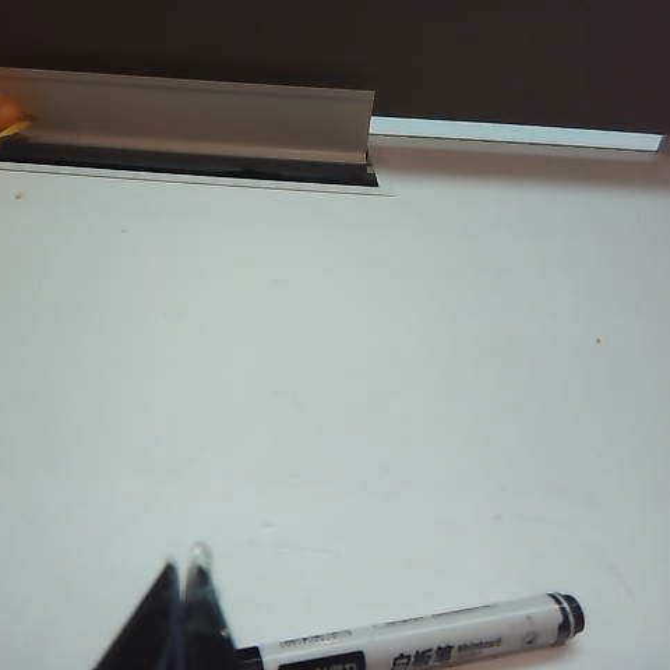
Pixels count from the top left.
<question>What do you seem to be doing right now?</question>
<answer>Probably picking up or placing a marker</answer>
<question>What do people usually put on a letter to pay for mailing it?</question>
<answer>A postage stamp</answer>
<question>how far is the hand from the black marker @ x=429, y=641 at the finger tips
Answer in cm.</question>
<answer>approximately 15.0 cm</answer>
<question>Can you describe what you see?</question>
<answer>I see a whiteboard marker lying on a white surface near the dark tips of my gripper, with a long metallic strip and a dark background at the top.</answer>
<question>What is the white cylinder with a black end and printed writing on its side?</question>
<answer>It's a whiteboard marker.</answer>
